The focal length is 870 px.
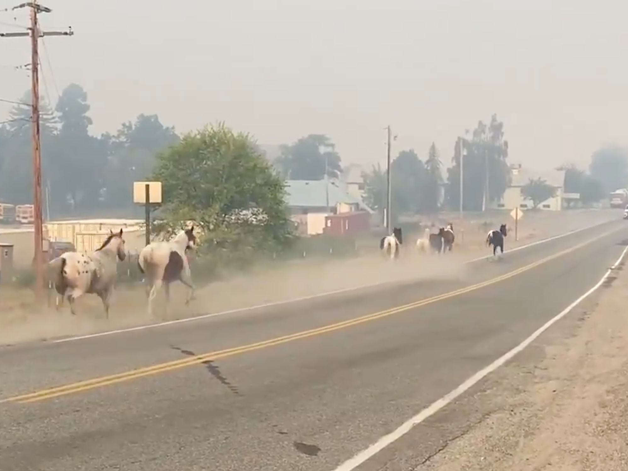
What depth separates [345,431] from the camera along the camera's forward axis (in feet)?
29.8

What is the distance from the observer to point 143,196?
30.1 m

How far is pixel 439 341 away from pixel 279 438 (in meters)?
8.39

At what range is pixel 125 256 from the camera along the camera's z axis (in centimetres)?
2225

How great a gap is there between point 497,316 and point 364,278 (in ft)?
46.2

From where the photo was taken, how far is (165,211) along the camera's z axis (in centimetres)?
4413

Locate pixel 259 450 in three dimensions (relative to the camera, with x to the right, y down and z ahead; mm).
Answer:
(-509, 2025, 8194)

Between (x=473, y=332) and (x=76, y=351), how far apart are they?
8121mm

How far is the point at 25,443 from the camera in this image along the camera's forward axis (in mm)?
8184

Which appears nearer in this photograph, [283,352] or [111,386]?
[111,386]

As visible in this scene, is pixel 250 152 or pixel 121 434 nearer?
pixel 121 434

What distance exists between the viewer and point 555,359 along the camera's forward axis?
1464 cm

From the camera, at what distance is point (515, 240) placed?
6969 cm

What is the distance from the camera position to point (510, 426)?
9412 millimetres

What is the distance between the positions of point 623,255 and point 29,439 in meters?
46.6

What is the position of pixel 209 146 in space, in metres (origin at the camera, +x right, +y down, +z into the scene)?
(-5.42, -4.63, 45.14)

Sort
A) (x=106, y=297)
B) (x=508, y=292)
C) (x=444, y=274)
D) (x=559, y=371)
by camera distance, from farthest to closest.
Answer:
1. (x=444, y=274)
2. (x=508, y=292)
3. (x=106, y=297)
4. (x=559, y=371)

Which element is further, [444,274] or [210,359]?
[444,274]

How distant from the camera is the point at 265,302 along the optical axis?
82.1ft

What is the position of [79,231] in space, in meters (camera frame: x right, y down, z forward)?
(-16.15, -0.25, 60.12)

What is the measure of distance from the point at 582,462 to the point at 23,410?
5908mm

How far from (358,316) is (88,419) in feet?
39.7

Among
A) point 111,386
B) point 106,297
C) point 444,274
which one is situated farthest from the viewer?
point 444,274
